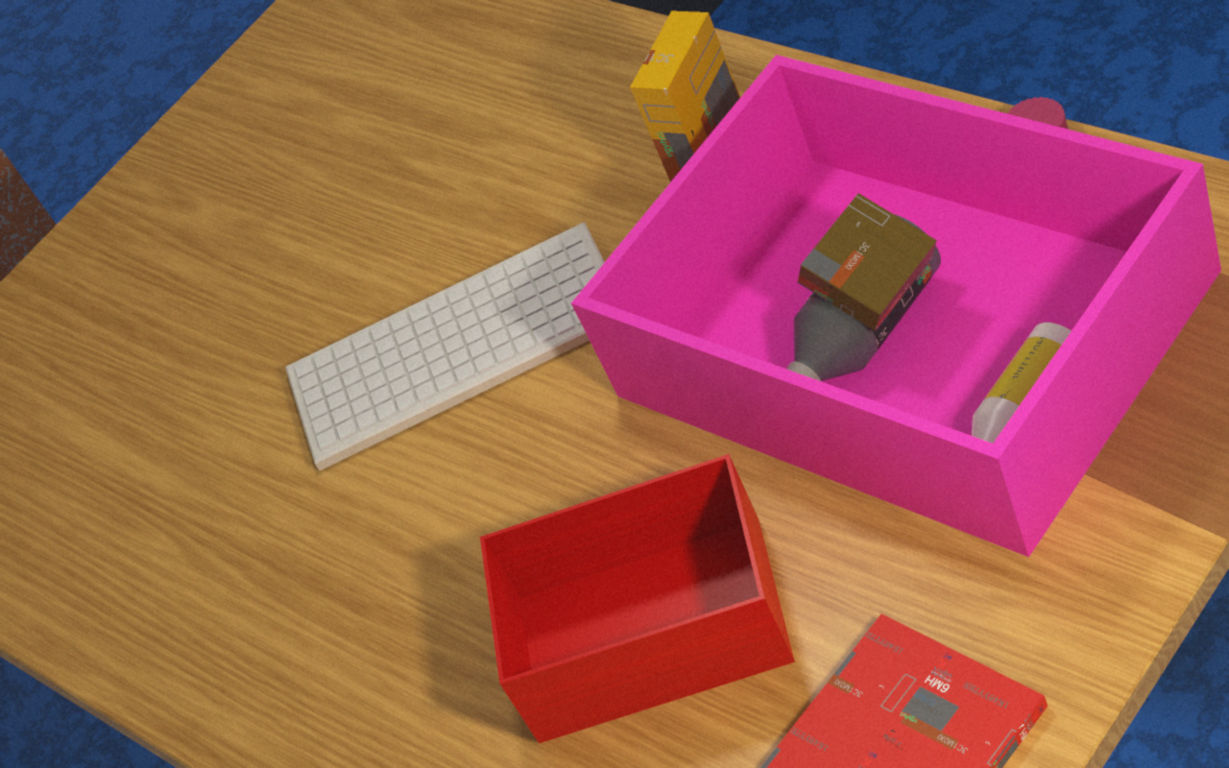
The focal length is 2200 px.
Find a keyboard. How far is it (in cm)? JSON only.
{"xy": [445, 348], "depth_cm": 193.2}
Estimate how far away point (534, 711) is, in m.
1.616
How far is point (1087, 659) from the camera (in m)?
1.543
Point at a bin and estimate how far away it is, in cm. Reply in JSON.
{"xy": [631, 591], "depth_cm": 170.6}
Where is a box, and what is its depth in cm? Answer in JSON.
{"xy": [866, 261], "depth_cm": 172.2}
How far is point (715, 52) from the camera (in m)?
1.888
